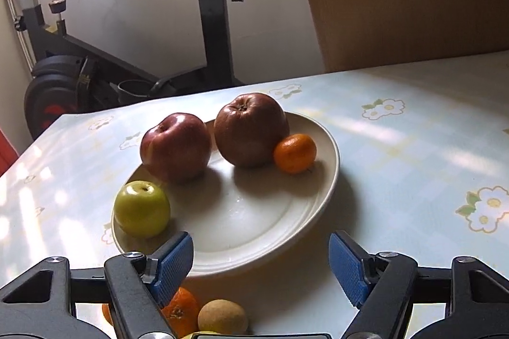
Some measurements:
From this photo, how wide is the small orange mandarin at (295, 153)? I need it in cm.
Best guess: 3.5cm.
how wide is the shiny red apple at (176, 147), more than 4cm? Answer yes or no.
yes
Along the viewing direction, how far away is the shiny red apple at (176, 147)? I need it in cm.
The camera is 30.0cm from the shiny red apple at (176, 147).
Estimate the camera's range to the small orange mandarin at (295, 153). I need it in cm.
Its depth is about 27.8cm.
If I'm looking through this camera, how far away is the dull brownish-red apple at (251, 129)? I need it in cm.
I'd estimate 29.3cm.
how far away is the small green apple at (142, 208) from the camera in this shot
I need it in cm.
The depth is 26.1cm.
